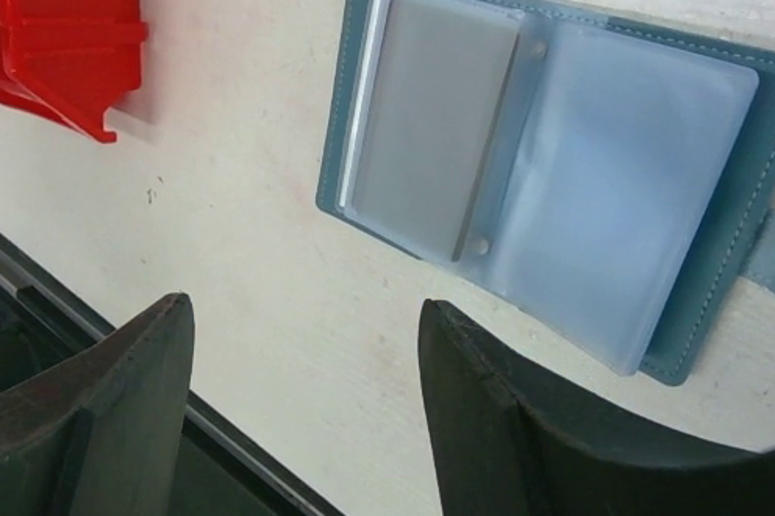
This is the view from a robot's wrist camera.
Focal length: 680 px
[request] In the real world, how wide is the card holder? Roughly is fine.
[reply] around 10 cm
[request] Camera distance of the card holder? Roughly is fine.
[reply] around 22 cm
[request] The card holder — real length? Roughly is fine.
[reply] around 16 cm
